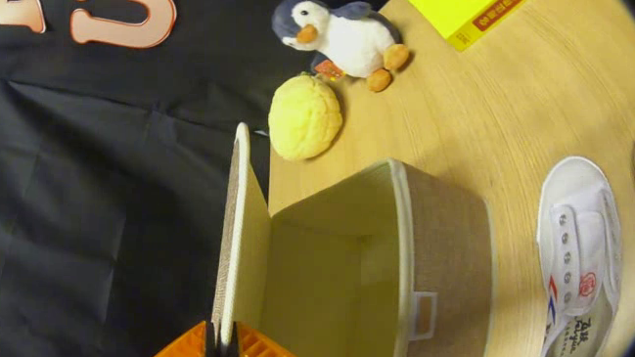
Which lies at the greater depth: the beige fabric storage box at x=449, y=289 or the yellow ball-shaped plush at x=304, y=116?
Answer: yellow ball-shaped plush
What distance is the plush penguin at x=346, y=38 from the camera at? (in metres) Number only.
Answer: 0.467
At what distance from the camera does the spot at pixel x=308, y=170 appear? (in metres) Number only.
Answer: 0.684
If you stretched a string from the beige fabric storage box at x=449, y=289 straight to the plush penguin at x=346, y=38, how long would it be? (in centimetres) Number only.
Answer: 42.4
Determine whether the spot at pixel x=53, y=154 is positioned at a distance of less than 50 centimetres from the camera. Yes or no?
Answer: No.
